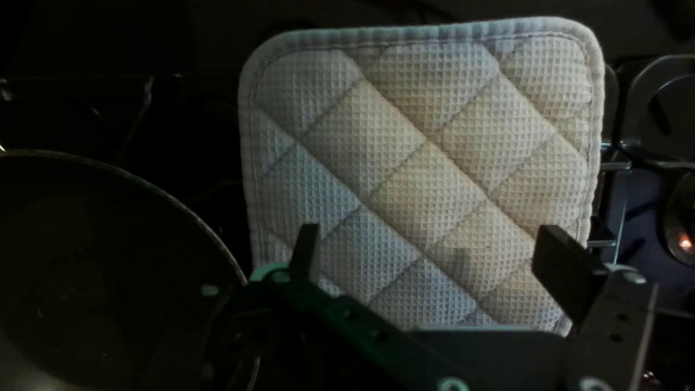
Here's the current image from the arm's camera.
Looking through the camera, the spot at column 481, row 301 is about 25.0cm away.
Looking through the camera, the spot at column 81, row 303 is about 24.8cm away.
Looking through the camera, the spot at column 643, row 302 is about 10.1cm away.
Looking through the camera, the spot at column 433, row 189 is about 22.7cm away.
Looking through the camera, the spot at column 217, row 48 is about 24.9cm away.
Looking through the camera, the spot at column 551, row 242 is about 14.6cm away.
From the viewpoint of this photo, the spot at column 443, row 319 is 25.2cm away.
